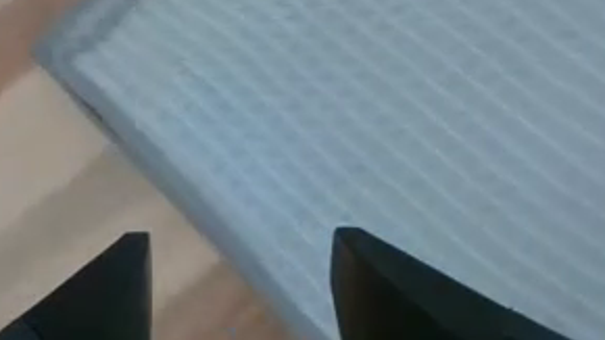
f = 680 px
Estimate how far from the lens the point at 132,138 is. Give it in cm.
22.6 centimetres from the camera.
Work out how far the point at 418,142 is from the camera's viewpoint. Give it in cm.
Its depth is about 21.5 centimetres.
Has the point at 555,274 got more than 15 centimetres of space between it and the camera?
yes
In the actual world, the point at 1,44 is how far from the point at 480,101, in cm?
Somewhere around 16.9 centimetres.
